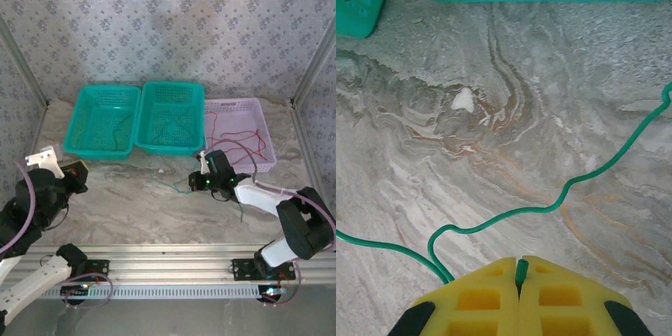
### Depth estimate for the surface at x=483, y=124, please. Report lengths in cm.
18.7 cm

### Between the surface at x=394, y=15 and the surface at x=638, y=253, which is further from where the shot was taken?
the surface at x=394, y=15

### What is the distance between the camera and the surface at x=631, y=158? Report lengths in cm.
13.5 cm

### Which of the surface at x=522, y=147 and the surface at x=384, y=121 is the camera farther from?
the surface at x=384, y=121

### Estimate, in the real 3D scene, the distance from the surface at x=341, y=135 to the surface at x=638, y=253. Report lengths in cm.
28.1 cm

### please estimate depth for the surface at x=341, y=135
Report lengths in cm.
27.7 cm

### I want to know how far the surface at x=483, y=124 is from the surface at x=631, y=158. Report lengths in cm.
9.7 cm

